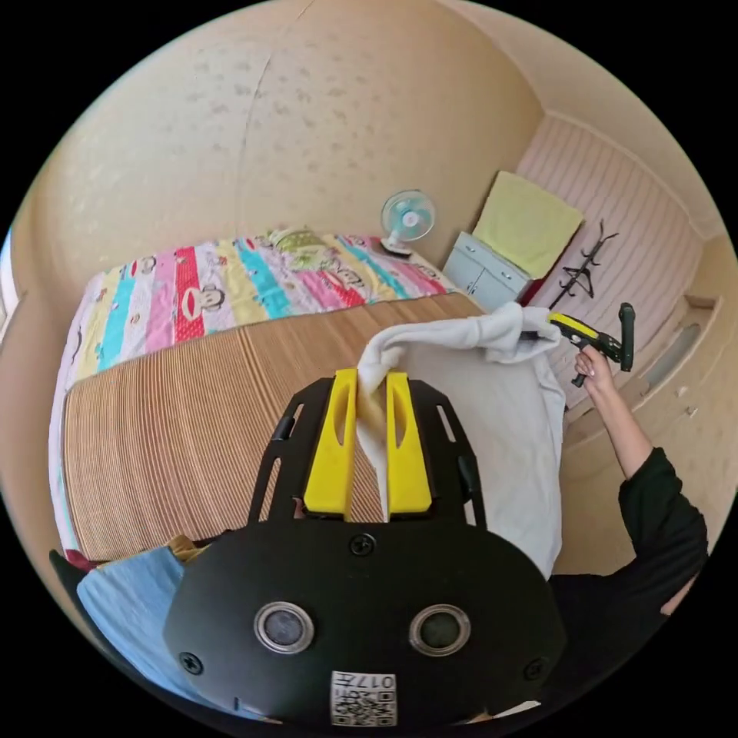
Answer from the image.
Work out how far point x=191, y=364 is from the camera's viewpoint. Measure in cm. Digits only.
48.1
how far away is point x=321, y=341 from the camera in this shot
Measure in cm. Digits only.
70.6
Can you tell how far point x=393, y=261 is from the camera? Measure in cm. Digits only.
136.7
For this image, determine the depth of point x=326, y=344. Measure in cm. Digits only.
70.8
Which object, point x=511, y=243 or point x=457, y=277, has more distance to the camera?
point x=457, y=277
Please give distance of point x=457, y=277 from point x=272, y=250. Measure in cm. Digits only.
213.4
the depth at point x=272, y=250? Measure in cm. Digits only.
98.9
